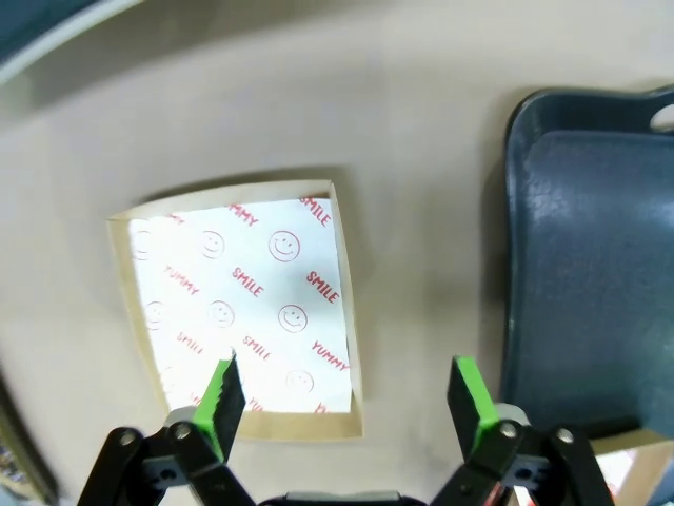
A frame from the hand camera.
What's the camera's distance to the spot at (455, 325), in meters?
0.210 meters
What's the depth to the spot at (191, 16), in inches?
7.1 inches
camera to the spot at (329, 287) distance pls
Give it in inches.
8.4 inches
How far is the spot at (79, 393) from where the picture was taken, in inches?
10.8 inches
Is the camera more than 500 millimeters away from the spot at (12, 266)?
No
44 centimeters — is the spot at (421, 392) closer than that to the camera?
Yes
